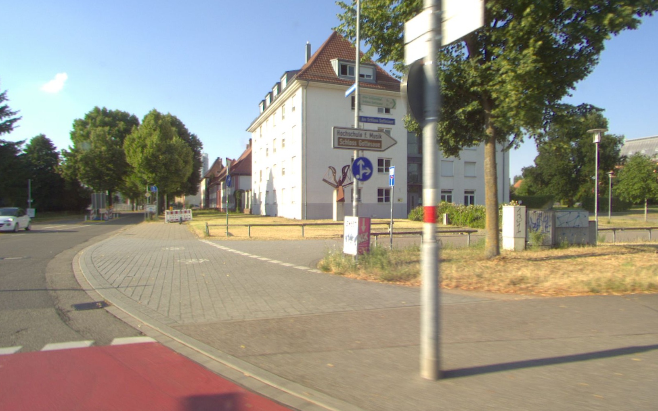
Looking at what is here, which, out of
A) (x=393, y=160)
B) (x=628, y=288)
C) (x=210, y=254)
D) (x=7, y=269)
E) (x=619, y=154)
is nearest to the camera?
(x=628, y=288)

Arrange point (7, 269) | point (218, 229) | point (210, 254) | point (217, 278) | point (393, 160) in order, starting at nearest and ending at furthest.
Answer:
1. point (217, 278)
2. point (7, 269)
3. point (210, 254)
4. point (218, 229)
5. point (393, 160)

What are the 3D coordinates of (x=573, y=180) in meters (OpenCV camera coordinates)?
(40.95, -4.06, 66.25)

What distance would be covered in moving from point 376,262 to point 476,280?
6.77ft

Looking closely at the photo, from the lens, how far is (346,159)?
3573 centimetres

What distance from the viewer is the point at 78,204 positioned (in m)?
71.0

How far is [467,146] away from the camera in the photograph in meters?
11.8

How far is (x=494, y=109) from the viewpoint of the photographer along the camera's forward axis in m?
9.95

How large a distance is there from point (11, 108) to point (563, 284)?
5928 cm

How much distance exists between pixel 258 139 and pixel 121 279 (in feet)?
149

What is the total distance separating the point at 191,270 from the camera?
9.52 meters

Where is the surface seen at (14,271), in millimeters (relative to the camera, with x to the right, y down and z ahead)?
(-7320, 1473, 9277)

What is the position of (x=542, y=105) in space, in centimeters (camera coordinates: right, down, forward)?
(456, -204, 844)

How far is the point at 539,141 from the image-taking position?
32.0 feet

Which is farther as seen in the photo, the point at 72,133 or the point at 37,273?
the point at 72,133

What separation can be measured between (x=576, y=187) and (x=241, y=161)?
6134 centimetres

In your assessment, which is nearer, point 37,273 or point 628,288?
point 628,288

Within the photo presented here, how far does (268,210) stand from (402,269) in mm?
38912

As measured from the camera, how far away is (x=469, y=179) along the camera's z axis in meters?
40.7

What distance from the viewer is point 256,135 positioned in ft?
179

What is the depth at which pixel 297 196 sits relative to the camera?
35.3 metres

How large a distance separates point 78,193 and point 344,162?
57.7 meters

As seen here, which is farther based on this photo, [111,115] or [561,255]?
[111,115]
